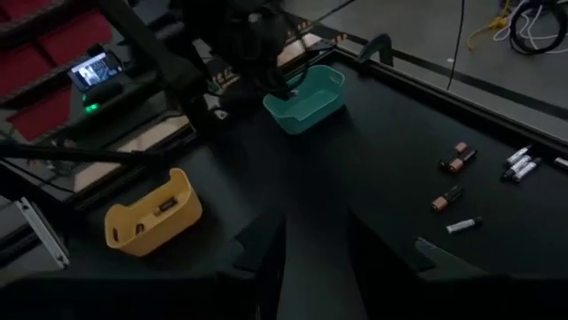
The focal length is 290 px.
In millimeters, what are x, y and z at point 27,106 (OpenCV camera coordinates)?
(-1937, -411, 2125)

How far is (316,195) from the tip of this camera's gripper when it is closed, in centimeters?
36.1

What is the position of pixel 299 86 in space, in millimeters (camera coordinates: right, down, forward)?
(28, -160, 619)

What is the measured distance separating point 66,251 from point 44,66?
2.120m

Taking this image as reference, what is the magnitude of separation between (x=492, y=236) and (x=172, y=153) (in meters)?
0.601

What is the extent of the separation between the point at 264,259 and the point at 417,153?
448mm

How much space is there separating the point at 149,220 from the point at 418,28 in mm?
2383

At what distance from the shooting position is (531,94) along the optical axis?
1.474m

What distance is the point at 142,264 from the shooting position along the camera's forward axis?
48.2 centimetres

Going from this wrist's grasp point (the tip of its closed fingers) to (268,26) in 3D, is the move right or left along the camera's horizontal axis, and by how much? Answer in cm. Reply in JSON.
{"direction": "left", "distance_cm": 3.5}

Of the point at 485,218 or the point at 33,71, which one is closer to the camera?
the point at 485,218

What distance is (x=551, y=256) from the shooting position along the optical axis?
0.312 m

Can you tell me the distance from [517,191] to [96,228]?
0.725 metres

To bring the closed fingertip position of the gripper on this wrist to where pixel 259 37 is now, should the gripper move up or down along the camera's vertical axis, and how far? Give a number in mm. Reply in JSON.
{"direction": "up", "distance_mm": 190}

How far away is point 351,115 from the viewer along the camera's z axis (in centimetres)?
56.6

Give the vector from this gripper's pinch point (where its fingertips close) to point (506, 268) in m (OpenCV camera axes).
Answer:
(0.235, 0.100, 0.209)

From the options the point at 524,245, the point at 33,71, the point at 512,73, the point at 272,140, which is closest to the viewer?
the point at 524,245

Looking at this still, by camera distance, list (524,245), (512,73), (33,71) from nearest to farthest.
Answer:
1. (524,245)
2. (512,73)
3. (33,71)

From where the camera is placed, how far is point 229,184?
0.544 metres

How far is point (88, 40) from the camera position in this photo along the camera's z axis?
6.758ft

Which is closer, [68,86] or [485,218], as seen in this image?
[485,218]

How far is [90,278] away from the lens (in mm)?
34

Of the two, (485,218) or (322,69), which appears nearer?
(485,218)

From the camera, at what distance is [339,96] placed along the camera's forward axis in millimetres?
557

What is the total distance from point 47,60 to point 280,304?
2.530 meters

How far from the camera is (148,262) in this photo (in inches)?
18.94

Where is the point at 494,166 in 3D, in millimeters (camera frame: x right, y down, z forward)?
(293, 7, 401)
